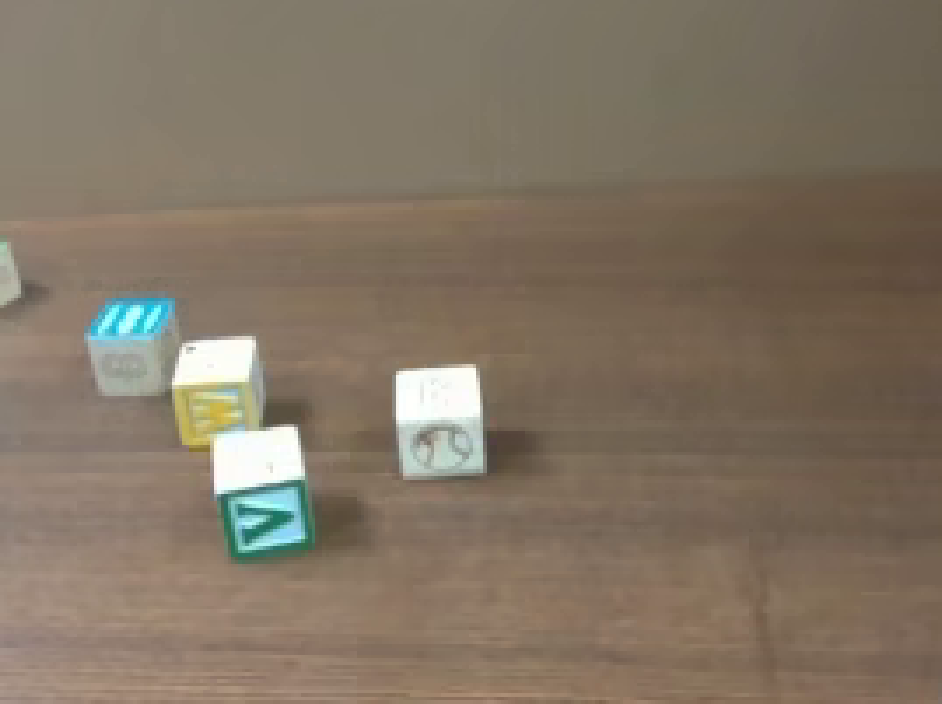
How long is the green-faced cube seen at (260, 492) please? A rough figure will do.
41 millimeters
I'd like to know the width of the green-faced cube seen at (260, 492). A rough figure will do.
28 millimeters
